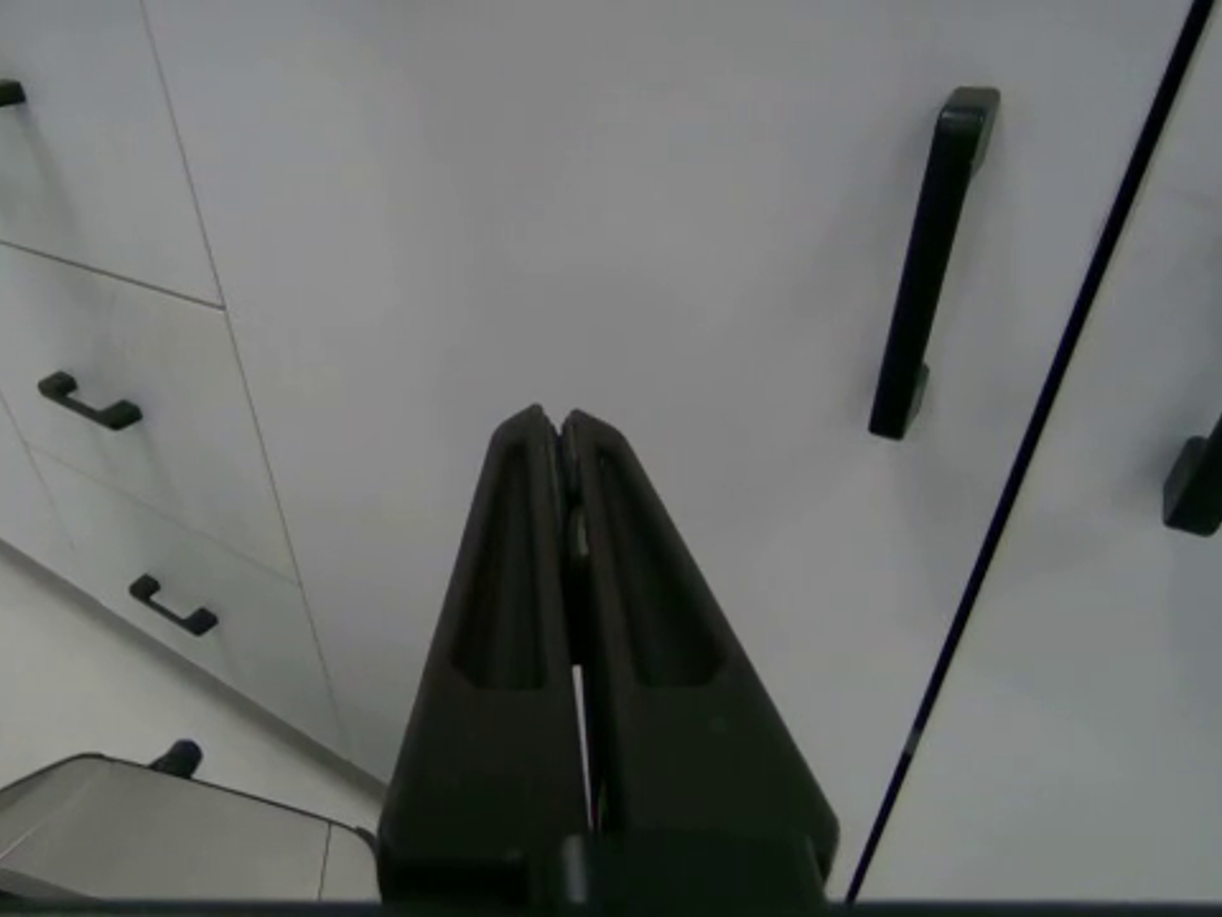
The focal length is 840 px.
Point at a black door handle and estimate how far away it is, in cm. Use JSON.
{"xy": [966, 118], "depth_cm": 20.2}
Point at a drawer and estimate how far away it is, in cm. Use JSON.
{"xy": [64, 319], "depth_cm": 59.6}
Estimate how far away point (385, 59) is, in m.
0.316
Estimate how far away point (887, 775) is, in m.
0.375
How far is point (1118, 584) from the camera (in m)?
0.271
